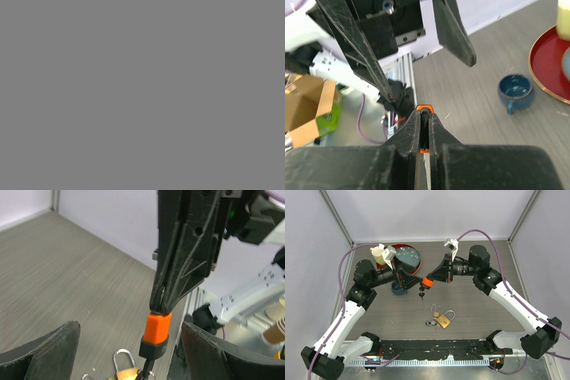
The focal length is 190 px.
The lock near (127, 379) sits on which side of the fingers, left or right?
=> Left!
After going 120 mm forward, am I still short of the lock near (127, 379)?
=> no
